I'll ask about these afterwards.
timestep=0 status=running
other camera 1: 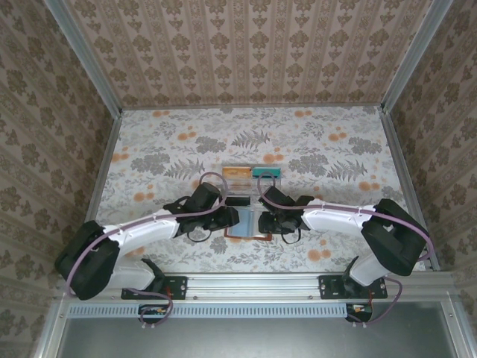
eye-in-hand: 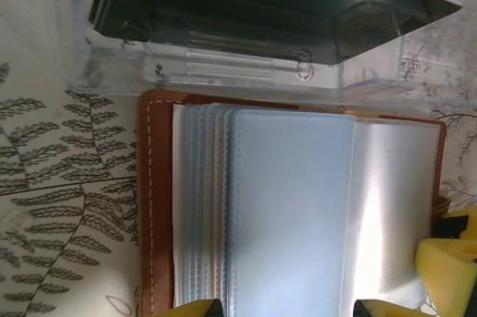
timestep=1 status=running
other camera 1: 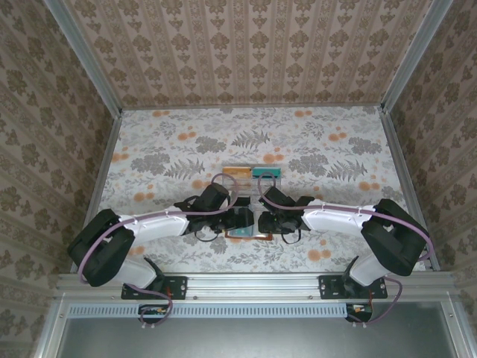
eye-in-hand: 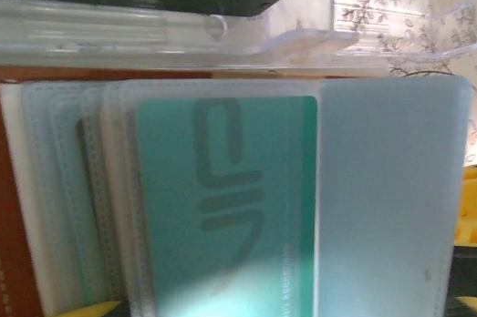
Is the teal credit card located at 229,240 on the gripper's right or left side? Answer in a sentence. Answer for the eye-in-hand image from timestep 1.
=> Horizontally, the teal credit card located at 229,240 is offset from the gripper to the left.
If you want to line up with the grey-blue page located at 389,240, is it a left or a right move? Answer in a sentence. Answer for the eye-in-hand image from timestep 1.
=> Compared with the jaws, the grey-blue page located at 389,240 is off to the right.
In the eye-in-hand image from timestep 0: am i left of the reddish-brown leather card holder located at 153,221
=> No.
